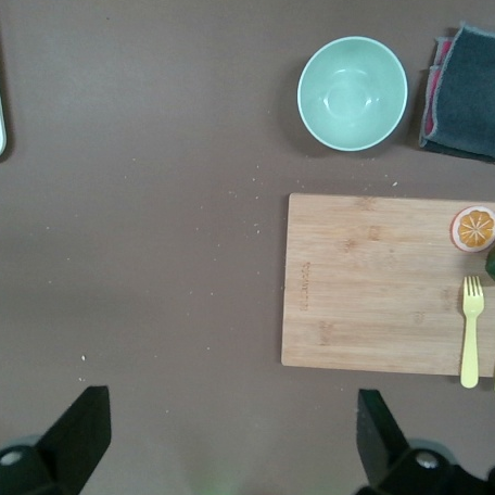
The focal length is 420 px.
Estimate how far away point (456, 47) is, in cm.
47.2
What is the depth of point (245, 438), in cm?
62.9
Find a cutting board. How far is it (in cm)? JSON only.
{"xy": [409, 282], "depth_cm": 54.1}
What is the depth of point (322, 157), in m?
0.53
